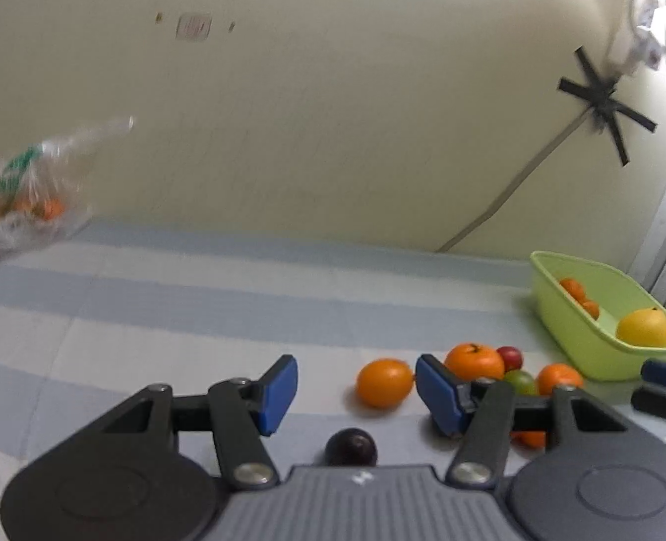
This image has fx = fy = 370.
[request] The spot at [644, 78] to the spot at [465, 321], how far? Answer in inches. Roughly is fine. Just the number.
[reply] 19
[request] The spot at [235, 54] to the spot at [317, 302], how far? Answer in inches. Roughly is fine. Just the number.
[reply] 10
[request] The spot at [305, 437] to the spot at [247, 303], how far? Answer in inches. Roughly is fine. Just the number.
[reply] 5
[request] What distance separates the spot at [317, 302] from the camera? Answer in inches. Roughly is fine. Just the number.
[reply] 12
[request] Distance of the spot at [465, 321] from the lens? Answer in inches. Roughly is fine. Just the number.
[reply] 13
